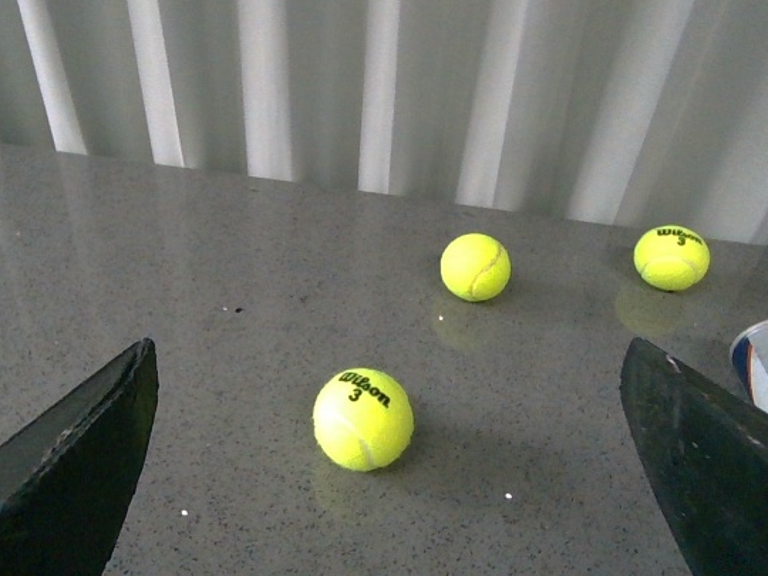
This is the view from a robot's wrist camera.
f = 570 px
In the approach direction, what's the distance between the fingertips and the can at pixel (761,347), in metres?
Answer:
It's 0.233 metres.
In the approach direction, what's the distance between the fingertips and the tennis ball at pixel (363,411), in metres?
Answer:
It's 0.181 metres.
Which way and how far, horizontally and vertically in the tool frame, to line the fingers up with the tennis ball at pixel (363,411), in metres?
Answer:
It's 0.011 metres right and 0.203 metres down in the gripper's frame.
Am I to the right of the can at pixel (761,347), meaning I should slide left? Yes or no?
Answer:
No.
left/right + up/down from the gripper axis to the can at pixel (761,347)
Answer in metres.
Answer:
In the tool frame, pointing the fingers straight at the can at pixel (761,347) calls for a shift of 0.299 metres right and 0.197 metres down.
